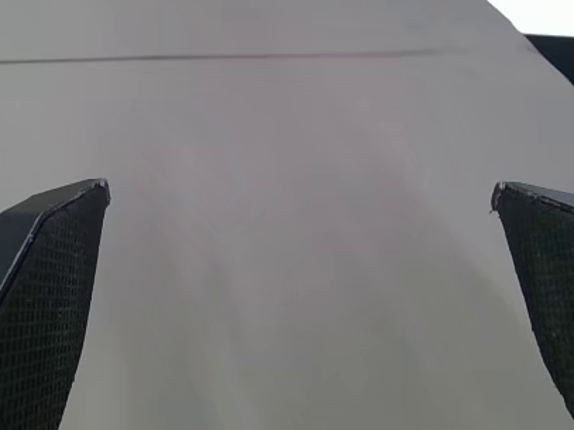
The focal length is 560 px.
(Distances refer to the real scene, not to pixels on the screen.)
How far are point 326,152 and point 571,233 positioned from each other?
149 mm

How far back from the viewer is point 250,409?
14.7cm

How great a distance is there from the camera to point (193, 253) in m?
0.18

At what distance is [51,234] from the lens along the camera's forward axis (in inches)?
2.88

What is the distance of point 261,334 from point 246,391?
0.02 meters

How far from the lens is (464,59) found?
1.017 ft

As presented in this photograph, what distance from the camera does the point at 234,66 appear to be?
10.46 inches

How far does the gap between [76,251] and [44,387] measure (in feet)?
0.07

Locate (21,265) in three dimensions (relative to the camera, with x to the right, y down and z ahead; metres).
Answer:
(-0.032, 0.006, 0.065)

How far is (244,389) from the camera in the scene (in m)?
0.15

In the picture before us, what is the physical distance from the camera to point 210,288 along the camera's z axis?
0.565 feet

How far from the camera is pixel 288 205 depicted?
203mm

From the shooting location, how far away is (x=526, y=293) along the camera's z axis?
10.0 cm

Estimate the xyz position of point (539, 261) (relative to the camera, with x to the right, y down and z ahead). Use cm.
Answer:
(4.0, 0.7, 9.4)

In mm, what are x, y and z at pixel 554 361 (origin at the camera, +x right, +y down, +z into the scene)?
(40, 22, 91)

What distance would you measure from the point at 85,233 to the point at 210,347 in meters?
0.08
